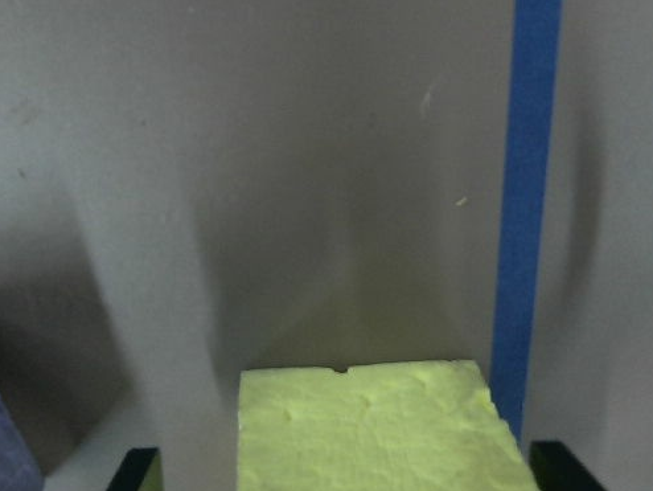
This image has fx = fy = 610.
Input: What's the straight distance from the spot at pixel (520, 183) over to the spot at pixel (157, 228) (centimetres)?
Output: 9.0 cm
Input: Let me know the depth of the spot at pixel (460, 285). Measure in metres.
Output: 0.163 m
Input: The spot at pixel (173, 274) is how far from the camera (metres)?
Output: 0.155 m
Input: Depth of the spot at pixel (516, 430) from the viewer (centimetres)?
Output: 18.3 cm
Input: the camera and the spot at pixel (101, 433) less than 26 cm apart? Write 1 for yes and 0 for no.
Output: 1
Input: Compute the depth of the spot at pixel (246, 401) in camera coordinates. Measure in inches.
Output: 6.1 in
